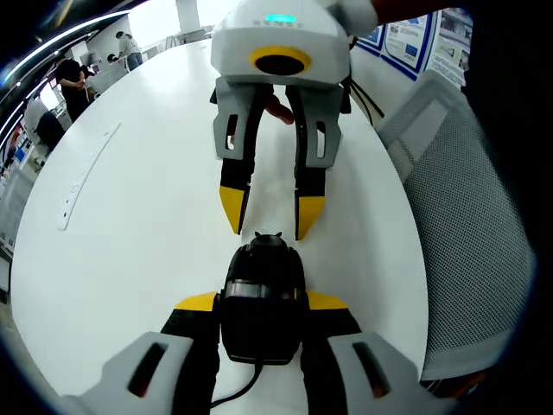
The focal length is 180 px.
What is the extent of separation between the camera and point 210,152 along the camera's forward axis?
0.237 m

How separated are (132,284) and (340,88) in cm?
26.9

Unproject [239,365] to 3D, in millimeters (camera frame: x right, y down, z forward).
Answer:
(-27, 140, 119)

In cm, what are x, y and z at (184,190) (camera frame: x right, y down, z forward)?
(-10.4, -2.4, 20.6)

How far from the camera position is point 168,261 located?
164 mm

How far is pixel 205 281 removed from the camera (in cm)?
15.7

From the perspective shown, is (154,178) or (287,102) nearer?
(154,178)

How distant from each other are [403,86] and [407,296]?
1.959 m

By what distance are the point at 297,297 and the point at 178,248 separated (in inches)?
5.59

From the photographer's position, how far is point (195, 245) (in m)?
0.174

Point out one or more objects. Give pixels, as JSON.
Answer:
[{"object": "grey mesh chair", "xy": [467, 225]}]

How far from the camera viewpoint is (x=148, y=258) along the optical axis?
0.537ft

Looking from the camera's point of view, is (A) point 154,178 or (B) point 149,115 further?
(B) point 149,115

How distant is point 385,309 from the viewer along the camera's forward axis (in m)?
0.142

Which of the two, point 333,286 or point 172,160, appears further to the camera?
point 172,160

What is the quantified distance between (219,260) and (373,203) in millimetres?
191

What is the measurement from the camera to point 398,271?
0.161 m

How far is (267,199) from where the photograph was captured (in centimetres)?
20.2
